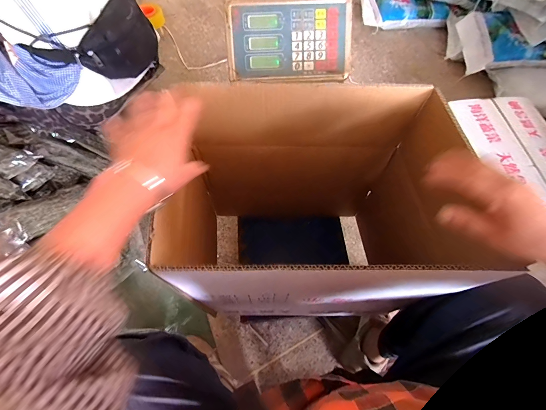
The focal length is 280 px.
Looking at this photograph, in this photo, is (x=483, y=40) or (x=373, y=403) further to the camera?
(x=483, y=40)

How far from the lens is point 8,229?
2.181 feet

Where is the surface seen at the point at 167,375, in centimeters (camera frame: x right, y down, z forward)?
(-13.2, 21.3, 35.8)

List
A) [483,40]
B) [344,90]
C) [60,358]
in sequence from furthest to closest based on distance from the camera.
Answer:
[483,40] → [344,90] → [60,358]

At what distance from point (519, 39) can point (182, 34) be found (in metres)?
1.41

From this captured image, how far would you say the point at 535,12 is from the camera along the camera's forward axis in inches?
39.79

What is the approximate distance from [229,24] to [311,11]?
0.522 feet

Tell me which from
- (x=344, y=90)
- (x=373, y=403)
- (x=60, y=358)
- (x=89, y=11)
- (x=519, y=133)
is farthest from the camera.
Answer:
(x=519, y=133)

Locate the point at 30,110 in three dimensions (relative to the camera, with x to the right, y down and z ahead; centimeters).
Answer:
(-64.8, -25.3, 75.5)

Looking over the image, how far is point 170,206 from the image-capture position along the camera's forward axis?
407 millimetres

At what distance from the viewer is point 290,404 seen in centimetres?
38.9

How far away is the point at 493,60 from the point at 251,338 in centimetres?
141.0

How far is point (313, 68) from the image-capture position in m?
0.57

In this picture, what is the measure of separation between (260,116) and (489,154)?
744 millimetres

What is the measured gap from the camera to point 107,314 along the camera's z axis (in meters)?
0.22

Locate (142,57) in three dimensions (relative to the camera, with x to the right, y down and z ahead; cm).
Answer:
(-35.3, -40.0, 76.5)

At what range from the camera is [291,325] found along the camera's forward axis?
0.77 meters

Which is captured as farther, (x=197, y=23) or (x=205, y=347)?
(x=197, y=23)

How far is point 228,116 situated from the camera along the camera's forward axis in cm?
47.0

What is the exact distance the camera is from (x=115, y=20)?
67.9cm

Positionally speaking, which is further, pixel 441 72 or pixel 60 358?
pixel 441 72

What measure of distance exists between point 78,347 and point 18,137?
0.96 metres

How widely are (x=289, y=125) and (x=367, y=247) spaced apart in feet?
1.37
